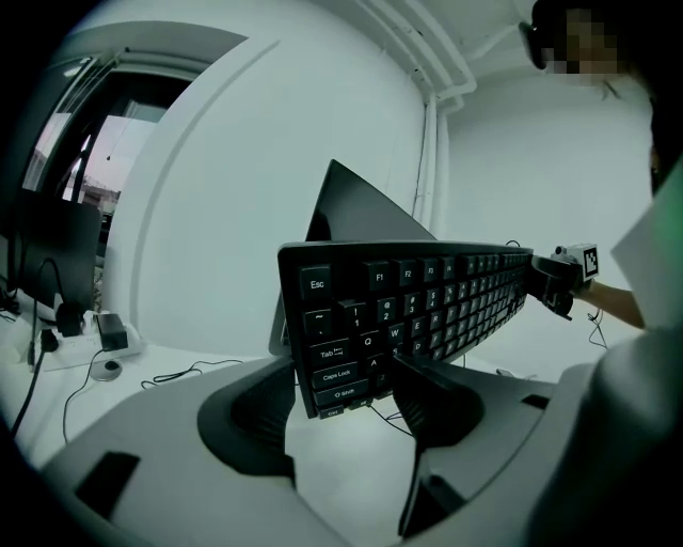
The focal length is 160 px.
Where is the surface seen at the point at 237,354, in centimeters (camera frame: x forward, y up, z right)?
(35.4, -20.9, -28.3)

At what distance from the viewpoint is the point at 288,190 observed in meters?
0.45

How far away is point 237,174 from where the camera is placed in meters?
0.35

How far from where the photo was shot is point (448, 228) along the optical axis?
3.187ft

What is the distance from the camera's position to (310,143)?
46.0 cm

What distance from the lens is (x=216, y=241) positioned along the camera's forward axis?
34.7cm

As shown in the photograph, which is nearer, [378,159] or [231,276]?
[231,276]

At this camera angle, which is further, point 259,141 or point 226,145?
point 259,141

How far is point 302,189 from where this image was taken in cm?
47.1

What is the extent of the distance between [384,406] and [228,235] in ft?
1.84

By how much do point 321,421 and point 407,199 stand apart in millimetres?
976

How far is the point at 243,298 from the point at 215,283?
8.6cm

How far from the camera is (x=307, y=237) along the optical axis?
279mm

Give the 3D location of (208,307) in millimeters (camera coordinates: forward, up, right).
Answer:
(342, -84, -354)

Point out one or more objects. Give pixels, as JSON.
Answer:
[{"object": "keyboard", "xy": [428, 305]}]

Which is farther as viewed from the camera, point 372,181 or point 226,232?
point 372,181

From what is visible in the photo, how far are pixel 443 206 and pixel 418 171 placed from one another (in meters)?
0.28

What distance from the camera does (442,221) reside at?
92.9 centimetres
